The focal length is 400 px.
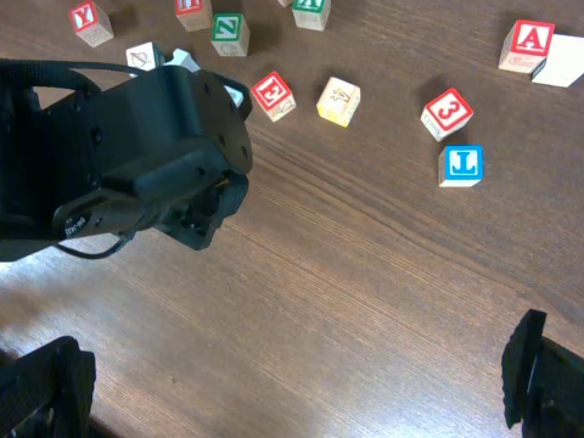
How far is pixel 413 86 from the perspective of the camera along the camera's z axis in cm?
39.0

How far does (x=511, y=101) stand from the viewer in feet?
1.228

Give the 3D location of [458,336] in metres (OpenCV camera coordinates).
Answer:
(0.149, 0.106, 0.359)

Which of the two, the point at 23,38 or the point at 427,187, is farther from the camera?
the point at 23,38

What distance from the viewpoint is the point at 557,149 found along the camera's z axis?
364 millimetres

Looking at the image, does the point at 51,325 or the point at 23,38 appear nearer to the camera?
the point at 51,325

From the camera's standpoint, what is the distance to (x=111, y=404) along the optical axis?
0.406m

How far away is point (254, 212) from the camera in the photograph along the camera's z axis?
1.316 ft

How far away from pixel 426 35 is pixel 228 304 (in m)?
0.333

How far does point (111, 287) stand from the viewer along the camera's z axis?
1.375ft

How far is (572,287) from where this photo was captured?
0.349m

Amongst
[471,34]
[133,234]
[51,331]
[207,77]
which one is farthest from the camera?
[51,331]

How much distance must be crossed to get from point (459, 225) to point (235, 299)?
226 mm

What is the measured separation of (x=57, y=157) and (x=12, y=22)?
1.425 feet

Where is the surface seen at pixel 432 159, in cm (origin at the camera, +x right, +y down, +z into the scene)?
(13.3, -5.6, 37.9)

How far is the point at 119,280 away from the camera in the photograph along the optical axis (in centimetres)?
41.8

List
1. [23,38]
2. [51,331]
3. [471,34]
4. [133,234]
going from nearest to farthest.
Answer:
[133,234] → [471,34] → [51,331] → [23,38]

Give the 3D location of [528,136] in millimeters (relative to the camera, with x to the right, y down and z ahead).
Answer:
(218, -76, 368)

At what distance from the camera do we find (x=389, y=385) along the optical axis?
1.194 ft

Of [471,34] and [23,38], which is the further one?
[23,38]

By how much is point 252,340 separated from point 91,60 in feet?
1.208

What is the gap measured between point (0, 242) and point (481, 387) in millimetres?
373
